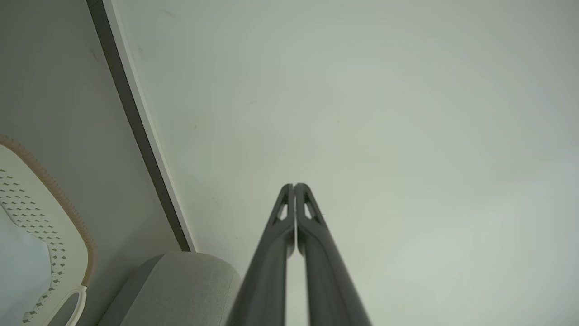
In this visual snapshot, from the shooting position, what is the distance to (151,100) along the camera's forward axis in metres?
0.610

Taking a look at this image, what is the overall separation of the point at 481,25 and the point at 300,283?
107.6 centimetres

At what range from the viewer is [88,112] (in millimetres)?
512

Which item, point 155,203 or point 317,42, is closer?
point 317,42

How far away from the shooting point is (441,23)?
489 millimetres

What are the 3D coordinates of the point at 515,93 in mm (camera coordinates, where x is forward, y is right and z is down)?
(555, 602, -212)

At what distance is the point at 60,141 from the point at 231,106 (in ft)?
1.267

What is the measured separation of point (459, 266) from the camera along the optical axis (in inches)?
37.87

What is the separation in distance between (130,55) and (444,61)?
0.793m

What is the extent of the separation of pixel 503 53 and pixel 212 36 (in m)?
0.711

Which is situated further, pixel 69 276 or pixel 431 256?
pixel 431 256

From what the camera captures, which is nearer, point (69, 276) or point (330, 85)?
point (69, 276)

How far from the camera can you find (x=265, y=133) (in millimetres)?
654

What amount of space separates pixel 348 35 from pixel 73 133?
0.674 metres

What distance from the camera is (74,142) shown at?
48.2cm

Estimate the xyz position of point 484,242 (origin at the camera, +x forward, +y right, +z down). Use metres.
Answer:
(0.871, 0.801, 0.287)

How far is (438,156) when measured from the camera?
672mm

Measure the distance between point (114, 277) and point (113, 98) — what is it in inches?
19.68

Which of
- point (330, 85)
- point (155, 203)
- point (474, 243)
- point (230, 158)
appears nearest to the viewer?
point (330, 85)

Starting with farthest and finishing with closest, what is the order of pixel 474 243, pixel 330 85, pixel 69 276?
pixel 474 243 > pixel 330 85 > pixel 69 276

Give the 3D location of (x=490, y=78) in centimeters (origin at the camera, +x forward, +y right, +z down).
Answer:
(54.3, 51.9, -24.4)

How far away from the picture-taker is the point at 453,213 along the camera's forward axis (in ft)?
2.600

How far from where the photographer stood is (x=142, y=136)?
66.2 centimetres
